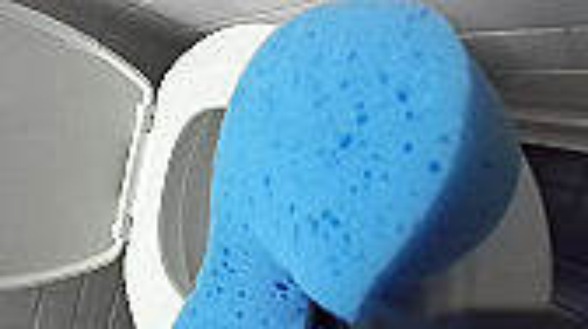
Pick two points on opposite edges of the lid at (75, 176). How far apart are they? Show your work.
Physical span ≈ 34.0 cm
Edges: (75, 33), (75, 274)
Span in the image = 274 - 33 = 241 px
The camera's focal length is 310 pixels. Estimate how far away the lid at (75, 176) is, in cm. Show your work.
Distance from the camera = focal length * physical span / span in the image = 310 * 34.0 / 241 = 43.7 cm
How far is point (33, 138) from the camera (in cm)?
41.9
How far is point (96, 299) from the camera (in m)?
0.747
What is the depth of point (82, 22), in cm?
59.6
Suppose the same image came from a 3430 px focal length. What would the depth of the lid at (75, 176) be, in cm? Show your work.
Distance from the camera = focal length * physical span / span in the image = 3430 * 34.0 / 241 = 483.9 cm
